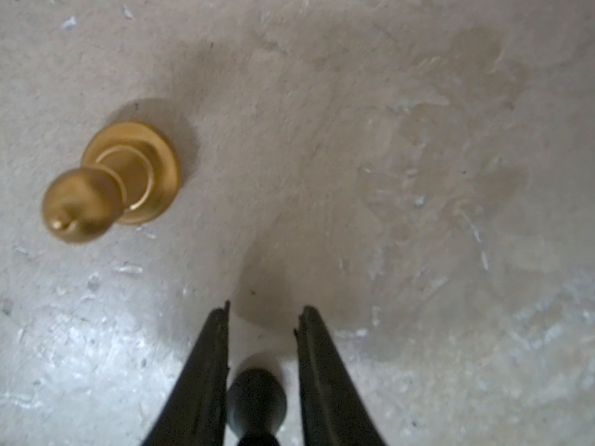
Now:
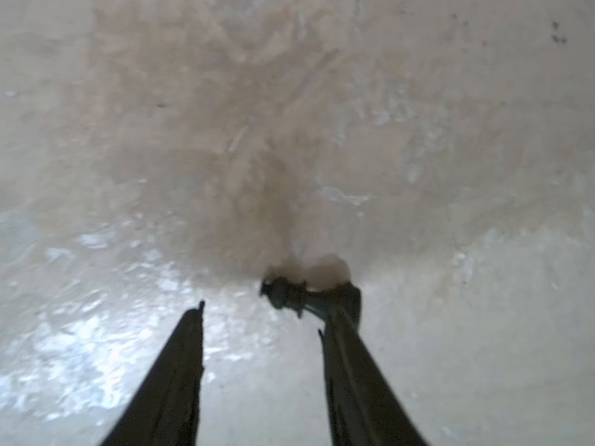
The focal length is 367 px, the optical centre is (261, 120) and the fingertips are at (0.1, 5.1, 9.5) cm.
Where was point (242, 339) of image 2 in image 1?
out of view
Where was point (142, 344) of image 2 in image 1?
out of view
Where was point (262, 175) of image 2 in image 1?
out of view
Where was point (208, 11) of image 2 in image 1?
[493, 335]
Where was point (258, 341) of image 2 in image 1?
out of view
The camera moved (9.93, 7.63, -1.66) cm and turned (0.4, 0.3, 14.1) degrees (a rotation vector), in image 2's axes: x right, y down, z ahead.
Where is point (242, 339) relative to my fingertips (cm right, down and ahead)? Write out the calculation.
Match in image 1: out of view, so can't triangulate
Estimated depth ≈ 13.1 cm
Right of the camera ≈ -0.7 cm
Down from the camera ≈ 7.3 cm
Offset = (right, down, depth) - fingertips = (-0.7, 7.3, 13.1) - (0.1, 5.1, 9.5) = (-0.8, 2.2, 3.6) cm
Would closing now pinch that exact spot? no
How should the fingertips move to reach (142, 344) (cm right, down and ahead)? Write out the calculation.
Match in image 1: out of view, so can't triangulate
Estimated depth ≈ 12.9 cm
Right of the camera ≈ -4.2 cm
Down from the camera ≈ 7.3 cm
Offset = (right, down, depth) - fingertips = (-4.2, 7.3, 12.9) - (0.1, 5.1, 9.5) = (-4.3, 2.2, 3.4) cm
Would closing now pinch that exact spot? no
